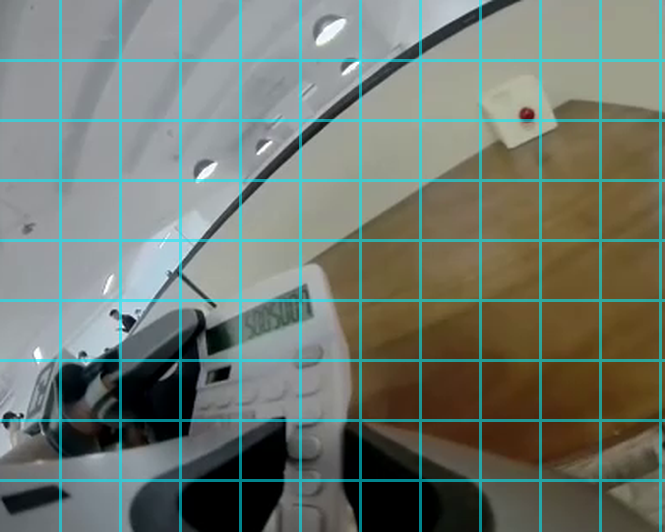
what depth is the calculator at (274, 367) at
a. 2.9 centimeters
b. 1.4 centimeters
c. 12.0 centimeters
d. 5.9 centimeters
c
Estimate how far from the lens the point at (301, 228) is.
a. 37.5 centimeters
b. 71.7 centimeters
b
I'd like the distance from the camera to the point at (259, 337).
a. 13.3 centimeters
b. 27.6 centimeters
a
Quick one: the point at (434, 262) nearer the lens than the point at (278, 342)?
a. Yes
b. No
b
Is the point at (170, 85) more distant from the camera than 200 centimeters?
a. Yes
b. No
a
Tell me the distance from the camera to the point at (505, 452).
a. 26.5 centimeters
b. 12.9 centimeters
b
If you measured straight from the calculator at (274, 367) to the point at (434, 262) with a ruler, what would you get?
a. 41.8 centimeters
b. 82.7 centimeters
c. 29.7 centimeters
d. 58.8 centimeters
c
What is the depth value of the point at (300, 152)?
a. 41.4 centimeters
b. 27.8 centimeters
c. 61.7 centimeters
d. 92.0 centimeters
c
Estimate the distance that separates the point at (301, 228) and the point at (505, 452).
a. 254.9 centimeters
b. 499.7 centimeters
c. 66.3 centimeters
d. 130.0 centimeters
c
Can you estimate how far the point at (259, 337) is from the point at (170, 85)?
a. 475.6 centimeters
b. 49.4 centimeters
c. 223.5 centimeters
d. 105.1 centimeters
a
